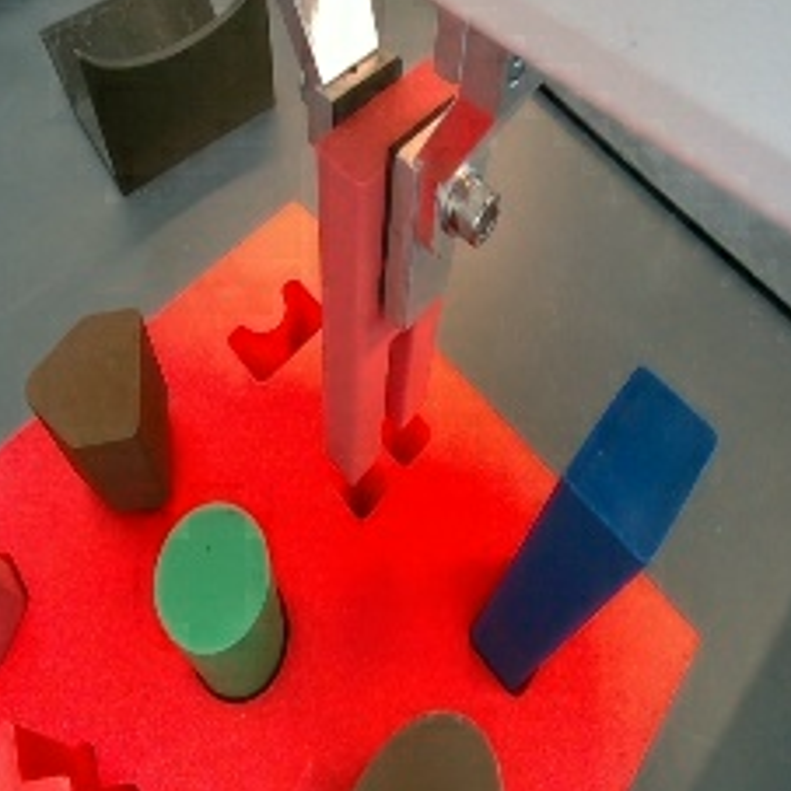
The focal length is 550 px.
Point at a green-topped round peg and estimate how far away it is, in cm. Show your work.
Pixel: (215, 586)
Endpoints: (163, 617), (275, 589)
Apparent span = √((275 - 163)² + (617 - 589)²) = 115 px
Actual span ≈ 3.1 cm
Distance from the camera = focal length · actual span / apparent span = 550 · 3.1 / 115 = 14.8 cm
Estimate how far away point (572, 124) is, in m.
0.397
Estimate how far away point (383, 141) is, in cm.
12.1
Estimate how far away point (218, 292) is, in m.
0.261
